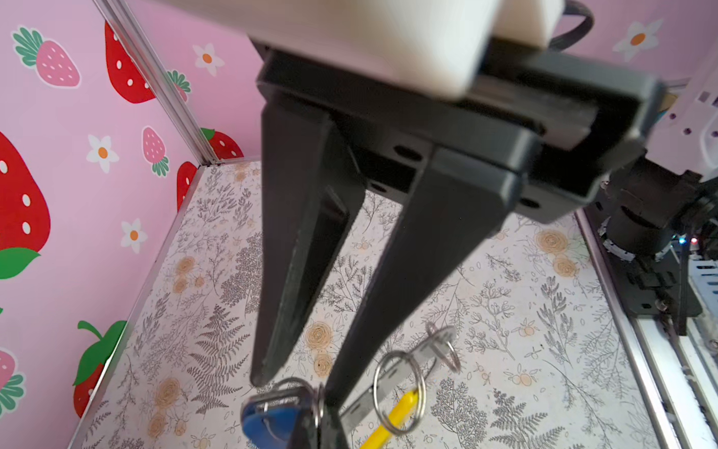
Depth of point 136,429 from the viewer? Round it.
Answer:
About 18 inches from the camera.
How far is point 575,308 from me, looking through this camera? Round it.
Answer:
I'd estimate 18 inches.
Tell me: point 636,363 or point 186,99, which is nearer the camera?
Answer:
Closer: point 636,363
